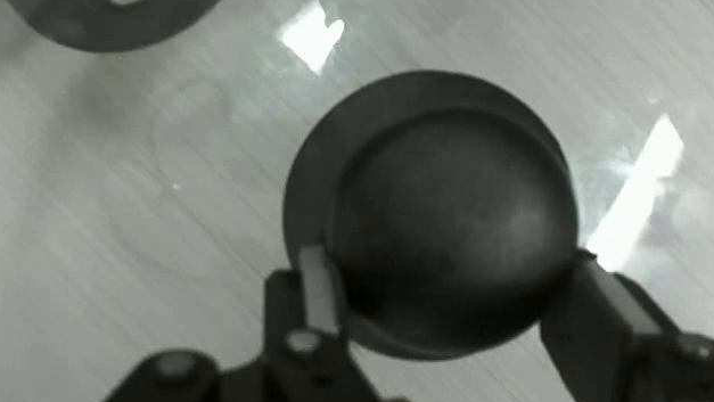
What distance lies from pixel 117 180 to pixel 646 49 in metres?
0.215

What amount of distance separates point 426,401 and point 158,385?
9.70 inches

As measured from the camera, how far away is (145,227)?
0.341m

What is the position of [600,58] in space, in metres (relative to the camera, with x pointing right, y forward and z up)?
(0.093, 0.331, 0.055)

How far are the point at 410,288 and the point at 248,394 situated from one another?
0.042 meters

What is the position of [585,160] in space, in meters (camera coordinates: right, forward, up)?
(0.089, 0.335, 0.016)

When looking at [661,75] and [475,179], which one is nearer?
[475,179]

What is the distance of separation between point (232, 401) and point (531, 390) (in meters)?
0.246

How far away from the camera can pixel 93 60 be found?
1.095 ft

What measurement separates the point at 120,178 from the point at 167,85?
1.70 inches

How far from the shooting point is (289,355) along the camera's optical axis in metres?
0.123

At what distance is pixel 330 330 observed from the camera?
131mm

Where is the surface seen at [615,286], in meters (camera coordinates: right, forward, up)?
(0.046, 0.153, -0.015)

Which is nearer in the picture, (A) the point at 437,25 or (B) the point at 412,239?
(B) the point at 412,239

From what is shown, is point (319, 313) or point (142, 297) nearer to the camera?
point (319, 313)

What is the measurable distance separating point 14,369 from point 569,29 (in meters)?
0.268

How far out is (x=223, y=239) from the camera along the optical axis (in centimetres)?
34.0

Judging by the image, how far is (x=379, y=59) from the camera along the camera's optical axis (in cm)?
33.2

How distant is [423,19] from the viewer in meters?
0.331

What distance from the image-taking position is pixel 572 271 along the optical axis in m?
0.162

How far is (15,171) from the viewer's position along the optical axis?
1.112 ft
